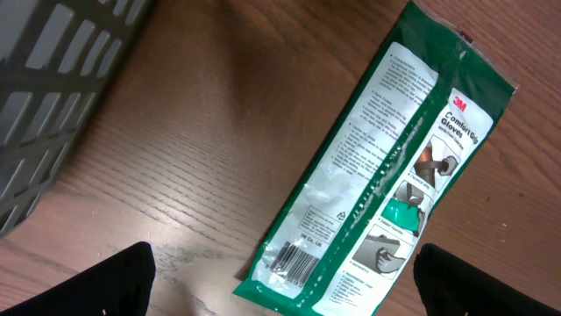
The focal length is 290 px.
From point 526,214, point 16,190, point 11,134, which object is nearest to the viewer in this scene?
point 11,134

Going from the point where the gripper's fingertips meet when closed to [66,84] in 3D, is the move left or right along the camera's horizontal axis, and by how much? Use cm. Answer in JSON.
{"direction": "left", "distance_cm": 10.5}

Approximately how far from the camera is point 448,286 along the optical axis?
77 mm

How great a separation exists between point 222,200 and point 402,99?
179 mm

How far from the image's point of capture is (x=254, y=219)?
25.5 cm

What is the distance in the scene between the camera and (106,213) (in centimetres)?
23.4

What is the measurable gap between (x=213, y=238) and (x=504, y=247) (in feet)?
1.003

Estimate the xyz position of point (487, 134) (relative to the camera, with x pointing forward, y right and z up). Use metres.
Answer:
(0.271, 0.197, 0.023)

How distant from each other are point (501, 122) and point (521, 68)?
5.3 cm

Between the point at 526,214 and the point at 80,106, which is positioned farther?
the point at 526,214

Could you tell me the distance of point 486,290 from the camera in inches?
2.49

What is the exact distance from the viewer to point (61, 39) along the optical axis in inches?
4.40

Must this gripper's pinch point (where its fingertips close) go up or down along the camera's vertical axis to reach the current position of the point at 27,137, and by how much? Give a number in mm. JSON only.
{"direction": "up", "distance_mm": 44}

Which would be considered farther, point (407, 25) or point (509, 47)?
point (509, 47)

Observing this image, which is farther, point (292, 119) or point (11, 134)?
point (292, 119)

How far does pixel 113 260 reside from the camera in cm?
7.9

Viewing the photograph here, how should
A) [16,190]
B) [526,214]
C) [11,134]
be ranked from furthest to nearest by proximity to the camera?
[526,214] > [16,190] > [11,134]

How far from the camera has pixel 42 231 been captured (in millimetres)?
229

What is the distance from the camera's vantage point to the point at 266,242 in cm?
25.1

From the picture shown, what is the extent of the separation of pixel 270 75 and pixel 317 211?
0.124 metres

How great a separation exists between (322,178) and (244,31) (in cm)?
13.8

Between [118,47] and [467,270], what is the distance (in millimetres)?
207

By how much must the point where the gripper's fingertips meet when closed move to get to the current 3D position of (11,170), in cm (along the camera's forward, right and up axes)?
(4.2, -13.1, 2.8)

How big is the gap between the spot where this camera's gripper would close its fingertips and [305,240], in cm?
16.3

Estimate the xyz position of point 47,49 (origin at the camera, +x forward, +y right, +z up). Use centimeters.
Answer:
(10.7, -8.9, 4.1)

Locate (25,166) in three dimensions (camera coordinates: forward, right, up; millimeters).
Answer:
(150, -137, -4)

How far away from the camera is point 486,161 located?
0.283 metres
